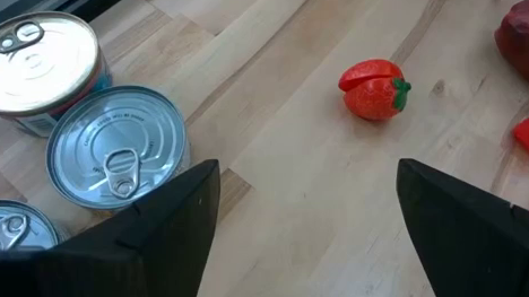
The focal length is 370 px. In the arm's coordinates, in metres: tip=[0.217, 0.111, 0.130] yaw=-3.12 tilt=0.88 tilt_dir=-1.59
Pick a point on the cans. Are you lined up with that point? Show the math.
Cans: at (116, 146)
Going straight down, the gripper lands at: (284, 253)
Error right in the image ≈ -0.108 m
Error up in the image ≈ 0.057 m
Image right, in the arm's axes = (cos(yaw), sin(yaw)) = (cos(-3.12), sin(-3.12)) = (-1.000, -0.022)
Image up, in the arm's axes = (-sin(yaw), cos(yaw)) = (0.022, -1.000)
Move = error right · image right + error up · image up = -0.108 · (-1.000, -0.022) + 0.057 · (0.022, -1.000) = (0.109, -0.055) m
Target = tip + move = (0.217, 0.111) + (0.109, -0.055) = (0.326, 0.056) m
Distance to move = √(0.109² + (-0.055)²) = 0.122 m
Lined up (within 0.02 m)? 0.122 ≥ 0.02, so no
